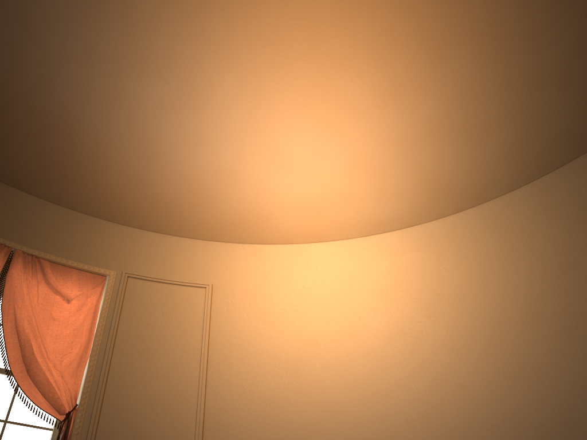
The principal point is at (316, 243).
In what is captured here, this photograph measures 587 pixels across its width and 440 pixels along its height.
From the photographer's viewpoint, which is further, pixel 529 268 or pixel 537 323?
pixel 529 268

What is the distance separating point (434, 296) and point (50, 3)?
327cm

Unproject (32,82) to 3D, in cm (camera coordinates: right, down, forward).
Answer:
(-182, -103, 326)

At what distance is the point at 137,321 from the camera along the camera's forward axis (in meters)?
3.76

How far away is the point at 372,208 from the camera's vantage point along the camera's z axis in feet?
14.3

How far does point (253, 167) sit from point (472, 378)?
2.24 meters

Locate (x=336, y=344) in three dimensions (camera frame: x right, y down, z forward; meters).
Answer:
(0.15, 0.78, 3.94)

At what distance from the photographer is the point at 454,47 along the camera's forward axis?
332cm

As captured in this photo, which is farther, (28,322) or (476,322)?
(476,322)

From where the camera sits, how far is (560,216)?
3975 millimetres

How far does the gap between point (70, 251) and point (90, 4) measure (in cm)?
181

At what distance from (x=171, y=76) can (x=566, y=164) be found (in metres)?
3.15

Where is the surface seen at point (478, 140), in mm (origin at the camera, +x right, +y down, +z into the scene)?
(1243, -797, 3915)

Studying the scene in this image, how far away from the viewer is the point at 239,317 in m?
4.04

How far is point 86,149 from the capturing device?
367cm

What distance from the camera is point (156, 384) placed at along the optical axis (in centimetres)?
350

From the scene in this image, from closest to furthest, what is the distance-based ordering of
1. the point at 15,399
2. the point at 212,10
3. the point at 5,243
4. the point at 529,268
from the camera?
1. the point at 212,10
2. the point at 15,399
3. the point at 5,243
4. the point at 529,268

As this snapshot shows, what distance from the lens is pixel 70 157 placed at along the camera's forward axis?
3714 millimetres

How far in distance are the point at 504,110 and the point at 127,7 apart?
103 inches

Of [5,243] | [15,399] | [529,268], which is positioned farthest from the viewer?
[529,268]

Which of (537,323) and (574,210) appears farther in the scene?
(574,210)

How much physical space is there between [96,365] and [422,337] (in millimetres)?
2332

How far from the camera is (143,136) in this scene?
3632 mm
